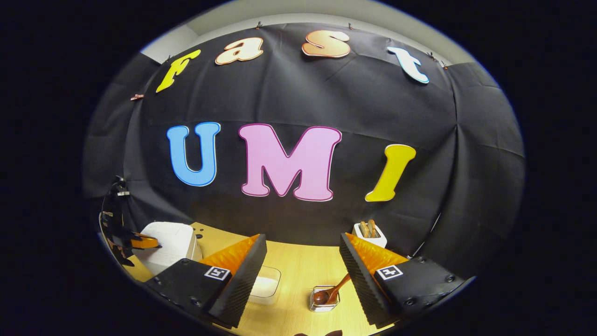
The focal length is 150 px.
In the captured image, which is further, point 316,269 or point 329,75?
point 316,269

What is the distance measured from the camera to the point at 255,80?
1.472 feet

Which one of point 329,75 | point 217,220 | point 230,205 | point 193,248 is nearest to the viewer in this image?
point 193,248

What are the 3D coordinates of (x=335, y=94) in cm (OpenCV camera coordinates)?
(13.1, -32.2, 46.7)

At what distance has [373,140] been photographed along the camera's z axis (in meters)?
0.51

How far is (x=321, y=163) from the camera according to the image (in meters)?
0.53

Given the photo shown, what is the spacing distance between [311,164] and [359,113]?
0.921 feet

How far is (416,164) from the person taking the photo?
52.3cm

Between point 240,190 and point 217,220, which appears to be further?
point 217,220

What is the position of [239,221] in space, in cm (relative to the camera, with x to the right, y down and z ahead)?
(-30.3, 28.1, 66.8)

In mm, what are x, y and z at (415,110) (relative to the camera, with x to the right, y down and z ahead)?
(510, -310, 457)

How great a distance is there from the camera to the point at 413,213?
0.57 meters

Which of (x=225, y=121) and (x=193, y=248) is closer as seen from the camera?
(x=193, y=248)

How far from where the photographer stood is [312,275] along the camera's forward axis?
1.549ft

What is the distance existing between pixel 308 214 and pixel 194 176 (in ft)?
1.77

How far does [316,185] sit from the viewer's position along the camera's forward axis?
555mm

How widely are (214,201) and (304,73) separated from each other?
73.5 cm

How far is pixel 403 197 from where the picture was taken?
57.5 cm

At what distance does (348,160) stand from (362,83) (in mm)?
356

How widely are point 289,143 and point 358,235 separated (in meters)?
0.51

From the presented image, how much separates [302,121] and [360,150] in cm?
24.5

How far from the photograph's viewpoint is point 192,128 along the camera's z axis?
47.9cm

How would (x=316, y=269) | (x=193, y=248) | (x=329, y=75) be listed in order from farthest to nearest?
(x=316, y=269) > (x=329, y=75) > (x=193, y=248)
